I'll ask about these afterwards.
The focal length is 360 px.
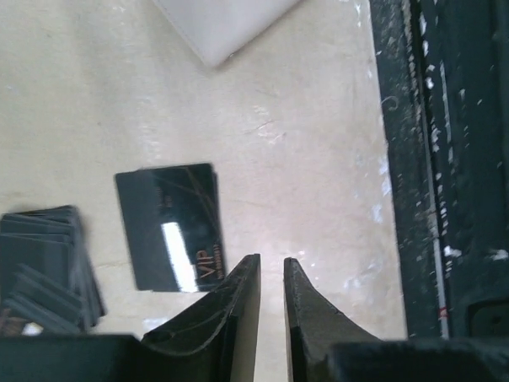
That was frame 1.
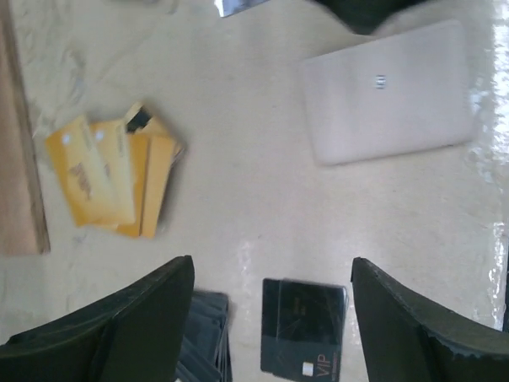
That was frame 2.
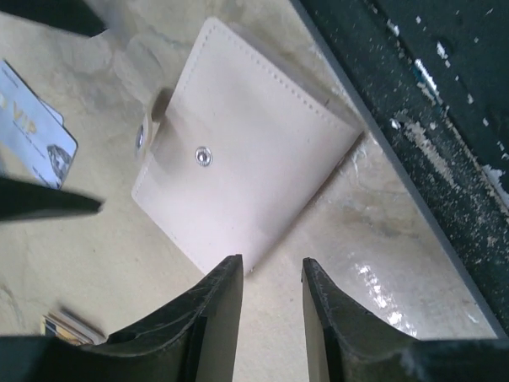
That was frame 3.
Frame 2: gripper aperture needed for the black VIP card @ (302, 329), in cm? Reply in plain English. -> Width-wise, the black VIP card @ (302, 329) comes in at 6.8 cm.
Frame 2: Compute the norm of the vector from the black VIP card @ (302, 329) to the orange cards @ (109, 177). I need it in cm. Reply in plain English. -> The 3D distance between the black VIP card @ (302, 329) and the orange cards @ (109, 177) comes to 20.5 cm.
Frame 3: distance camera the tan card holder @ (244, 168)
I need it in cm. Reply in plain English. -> The camera is separated from the tan card holder @ (244, 168) by 15.6 cm.
